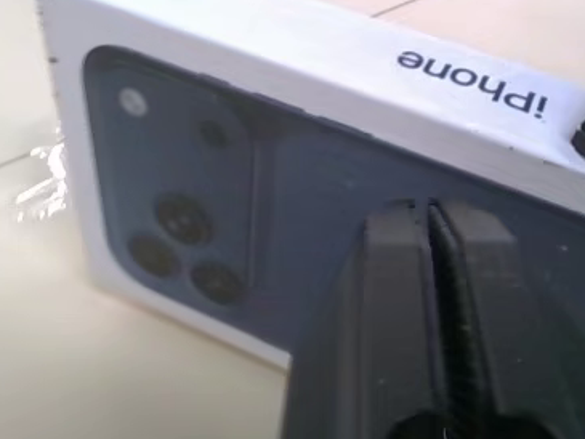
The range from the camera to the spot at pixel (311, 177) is 13.7 cm.
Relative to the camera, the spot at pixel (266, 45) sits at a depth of 12.8 cm.
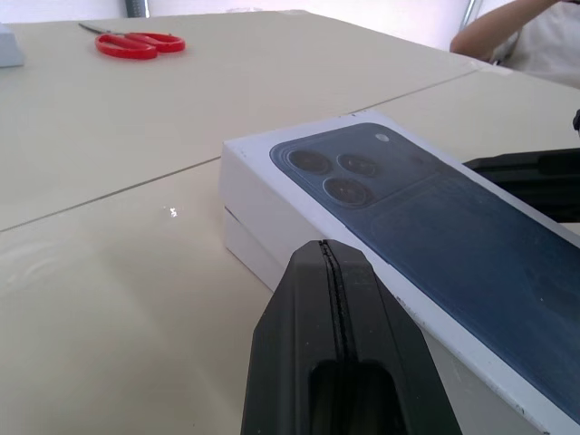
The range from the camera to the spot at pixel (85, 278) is 14.7 cm.
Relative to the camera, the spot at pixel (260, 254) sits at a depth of 14.4 cm.
